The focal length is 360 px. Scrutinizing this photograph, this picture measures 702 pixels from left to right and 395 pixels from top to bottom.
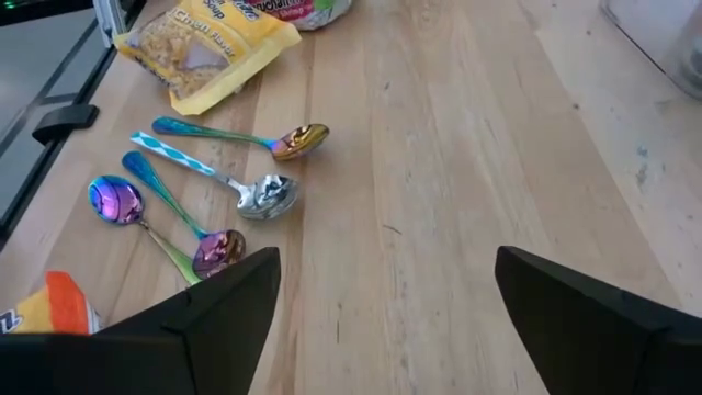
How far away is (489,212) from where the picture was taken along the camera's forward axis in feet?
0.68

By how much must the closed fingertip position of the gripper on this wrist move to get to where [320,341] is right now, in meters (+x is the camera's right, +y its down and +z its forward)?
(-0.027, 0.056, 0.077)

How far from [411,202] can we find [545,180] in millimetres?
82

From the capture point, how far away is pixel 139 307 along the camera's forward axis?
0.704 ft

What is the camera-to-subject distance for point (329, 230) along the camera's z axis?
0.22 metres

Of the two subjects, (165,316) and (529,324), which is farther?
(529,324)

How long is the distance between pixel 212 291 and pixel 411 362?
0.427 feet

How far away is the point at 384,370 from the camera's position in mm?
173

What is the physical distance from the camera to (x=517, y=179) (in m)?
0.22

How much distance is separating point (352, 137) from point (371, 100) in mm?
40

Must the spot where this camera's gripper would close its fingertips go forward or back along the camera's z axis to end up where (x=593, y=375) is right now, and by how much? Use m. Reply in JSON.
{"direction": "back", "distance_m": 0.040}

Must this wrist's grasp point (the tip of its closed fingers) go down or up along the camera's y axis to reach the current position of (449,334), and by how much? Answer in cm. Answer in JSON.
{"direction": "down", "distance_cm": 4.9}

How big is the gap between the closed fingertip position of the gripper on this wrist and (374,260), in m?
0.10

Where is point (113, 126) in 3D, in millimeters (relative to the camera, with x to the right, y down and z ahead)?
(-217, -66, 319)

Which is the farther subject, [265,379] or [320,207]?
[320,207]

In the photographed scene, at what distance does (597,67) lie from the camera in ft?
0.84

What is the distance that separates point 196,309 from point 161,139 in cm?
27.6

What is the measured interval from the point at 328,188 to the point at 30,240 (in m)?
0.23

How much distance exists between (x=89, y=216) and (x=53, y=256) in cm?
3.4

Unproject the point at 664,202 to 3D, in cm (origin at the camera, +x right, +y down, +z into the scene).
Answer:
(17.2, 0.2, 19.3)

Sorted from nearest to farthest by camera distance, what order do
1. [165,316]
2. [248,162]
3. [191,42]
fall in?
[165,316] → [248,162] → [191,42]

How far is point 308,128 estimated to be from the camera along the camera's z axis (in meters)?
0.25

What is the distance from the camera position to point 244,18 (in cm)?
29.1

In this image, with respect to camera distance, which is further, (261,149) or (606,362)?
(261,149)

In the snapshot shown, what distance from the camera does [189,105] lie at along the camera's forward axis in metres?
0.29

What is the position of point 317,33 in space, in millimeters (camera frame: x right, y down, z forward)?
(-34, -161, 343)

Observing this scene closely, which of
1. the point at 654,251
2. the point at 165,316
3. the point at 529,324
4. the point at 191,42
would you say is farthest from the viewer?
the point at 191,42
